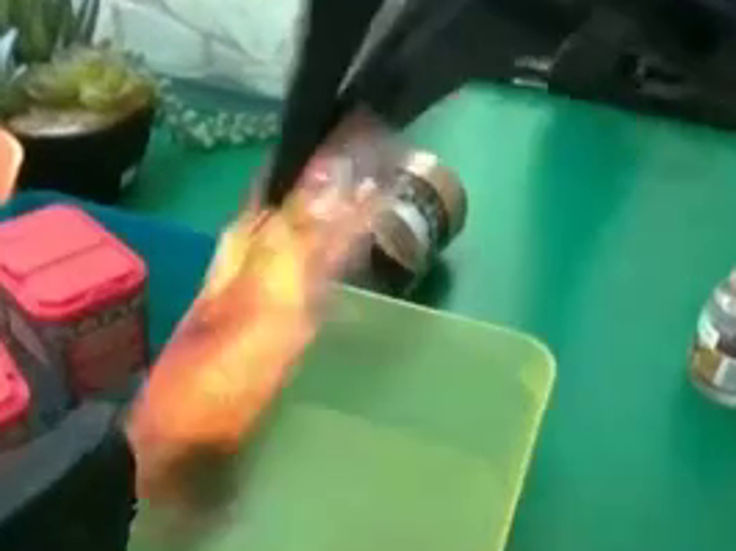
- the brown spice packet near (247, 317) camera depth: 20.7 cm
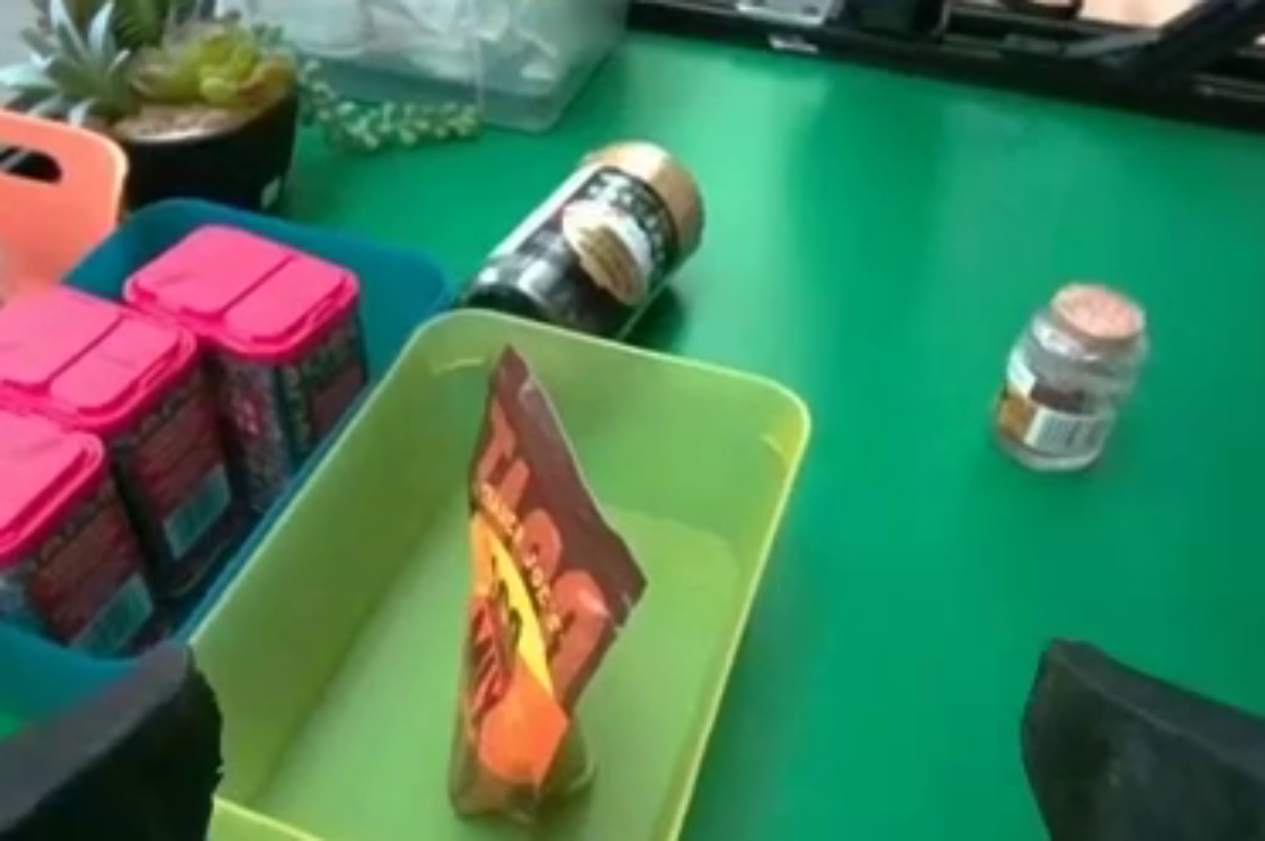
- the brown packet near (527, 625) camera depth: 24.6 cm
